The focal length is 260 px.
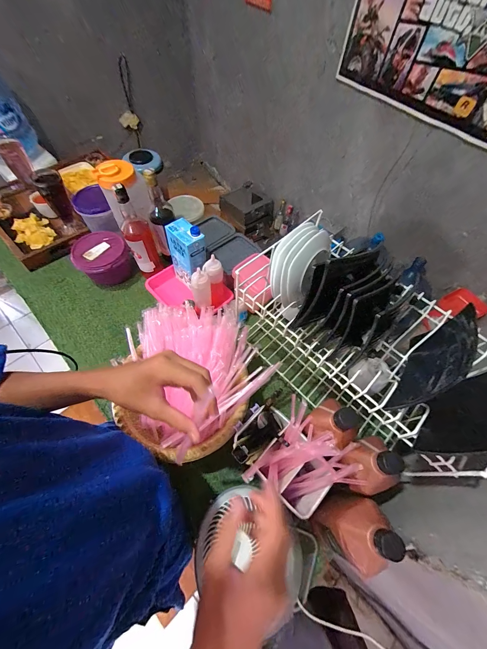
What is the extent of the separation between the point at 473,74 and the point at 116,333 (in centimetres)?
157.4

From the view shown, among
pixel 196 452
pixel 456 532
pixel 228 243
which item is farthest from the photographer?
pixel 228 243

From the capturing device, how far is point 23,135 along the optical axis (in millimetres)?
1539

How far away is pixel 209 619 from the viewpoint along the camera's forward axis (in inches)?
7.88

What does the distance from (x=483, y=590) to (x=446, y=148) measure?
60.93 inches

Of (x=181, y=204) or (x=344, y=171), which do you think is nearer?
(x=181, y=204)

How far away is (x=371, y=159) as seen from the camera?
4.649ft

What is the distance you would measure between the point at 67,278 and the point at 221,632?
0.91 metres

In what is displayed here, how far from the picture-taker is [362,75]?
1.21m

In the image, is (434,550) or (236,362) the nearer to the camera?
(434,550)

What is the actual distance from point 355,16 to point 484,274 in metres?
1.30

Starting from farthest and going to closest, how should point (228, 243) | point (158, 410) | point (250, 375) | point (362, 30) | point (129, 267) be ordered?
1. point (362, 30)
2. point (129, 267)
3. point (228, 243)
4. point (250, 375)
5. point (158, 410)

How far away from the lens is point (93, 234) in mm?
783

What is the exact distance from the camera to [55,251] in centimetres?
86.8

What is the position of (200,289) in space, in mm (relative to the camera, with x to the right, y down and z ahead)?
(-109, -89, 656)

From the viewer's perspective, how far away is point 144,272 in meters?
0.83

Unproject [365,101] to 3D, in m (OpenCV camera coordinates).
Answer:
(0.613, -1.121, 1.303)

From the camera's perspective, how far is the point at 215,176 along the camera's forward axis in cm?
250.9

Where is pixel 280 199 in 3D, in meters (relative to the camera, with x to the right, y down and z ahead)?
(0.275, -0.917, 1.910)

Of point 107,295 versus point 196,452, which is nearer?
point 196,452

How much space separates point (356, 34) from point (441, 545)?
70.67 inches

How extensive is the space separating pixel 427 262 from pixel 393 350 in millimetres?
1259

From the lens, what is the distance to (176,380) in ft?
0.85
